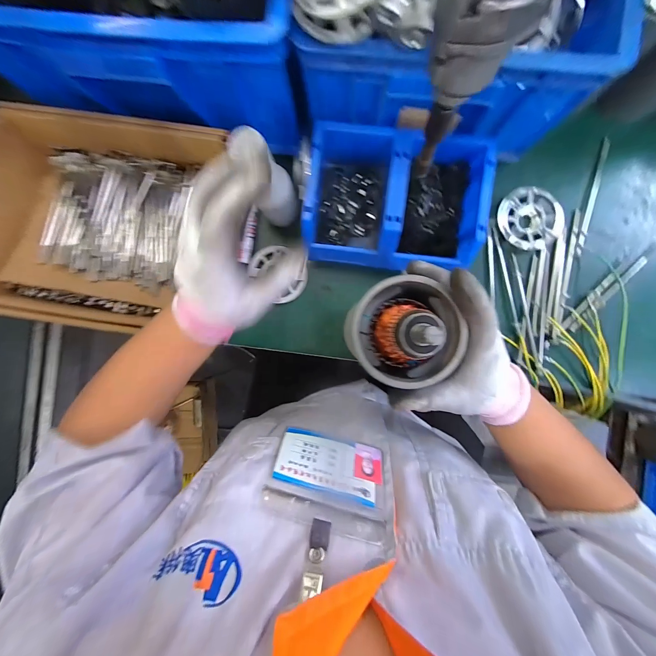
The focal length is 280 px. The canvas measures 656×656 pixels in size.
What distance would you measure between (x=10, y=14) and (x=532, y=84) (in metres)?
0.501

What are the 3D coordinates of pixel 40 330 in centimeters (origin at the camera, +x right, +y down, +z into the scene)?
(-44.0, 0.4, 42.7)

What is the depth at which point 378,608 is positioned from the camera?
0.171m

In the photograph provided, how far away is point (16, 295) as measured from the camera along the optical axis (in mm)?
373

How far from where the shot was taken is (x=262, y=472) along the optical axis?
0.742 ft

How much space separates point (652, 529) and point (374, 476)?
0.239m

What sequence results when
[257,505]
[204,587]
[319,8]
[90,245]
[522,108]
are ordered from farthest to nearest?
[90,245], [522,108], [319,8], [257,505], [204,587]

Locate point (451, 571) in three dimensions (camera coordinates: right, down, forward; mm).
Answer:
(83, 163, 188)

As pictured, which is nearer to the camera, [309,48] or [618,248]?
[309,48]

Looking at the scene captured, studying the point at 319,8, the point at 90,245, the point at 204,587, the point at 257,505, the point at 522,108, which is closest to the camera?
the point at 204,587

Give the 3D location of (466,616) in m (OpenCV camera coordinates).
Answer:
(0.084, 0.175, 0.170)

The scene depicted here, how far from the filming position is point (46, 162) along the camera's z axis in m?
0.384

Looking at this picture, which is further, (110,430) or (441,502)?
(110,430)

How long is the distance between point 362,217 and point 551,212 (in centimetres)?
24.9

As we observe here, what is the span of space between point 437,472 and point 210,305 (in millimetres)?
230

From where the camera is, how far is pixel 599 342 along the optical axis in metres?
0.366

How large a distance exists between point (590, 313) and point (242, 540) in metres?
0.474

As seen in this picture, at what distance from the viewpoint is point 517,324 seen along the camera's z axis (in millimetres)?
381

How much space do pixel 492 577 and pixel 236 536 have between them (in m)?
0.174

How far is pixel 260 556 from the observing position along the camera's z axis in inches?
7.47

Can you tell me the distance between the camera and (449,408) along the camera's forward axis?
22.9cm

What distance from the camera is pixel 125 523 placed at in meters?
0.204

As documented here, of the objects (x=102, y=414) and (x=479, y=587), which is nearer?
(x=479, y=587)
